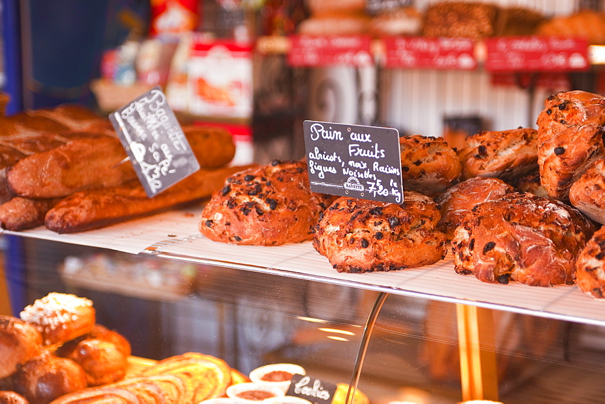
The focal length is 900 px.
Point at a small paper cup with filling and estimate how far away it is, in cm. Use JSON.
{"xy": [276, 375], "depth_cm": 97.7}
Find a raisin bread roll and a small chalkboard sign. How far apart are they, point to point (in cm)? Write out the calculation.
Raisin bread roll: pixel (520, 241), depth ≈ 88.2 cm
Small chalkboard sign: pixel (153, 141), depth ≈ 109.5 cm
Offset across the image ≈ 40.9 cm
Depth offset = 109.5 - 88.2 = 21.3 cm
Total distance = √(offset across the image² + depth offset²) = √(40.9² + 21.3²) = 46.1 cm
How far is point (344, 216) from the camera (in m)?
0.954
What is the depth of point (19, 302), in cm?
111.1
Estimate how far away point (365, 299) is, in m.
0.954
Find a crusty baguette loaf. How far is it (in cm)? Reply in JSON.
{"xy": [101, 162], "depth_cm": 115.3}
